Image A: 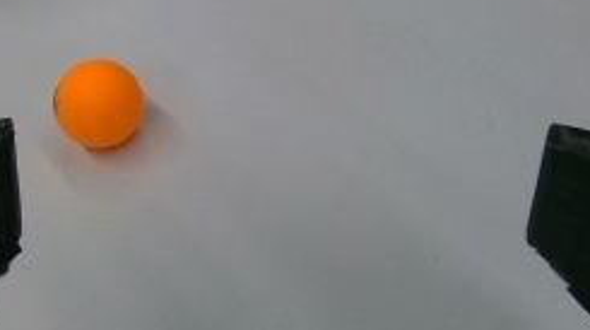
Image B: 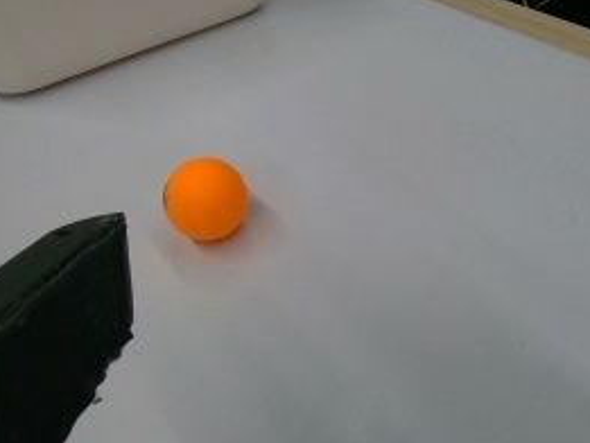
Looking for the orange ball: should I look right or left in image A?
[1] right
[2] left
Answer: 2
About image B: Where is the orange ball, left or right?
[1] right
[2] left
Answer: 2
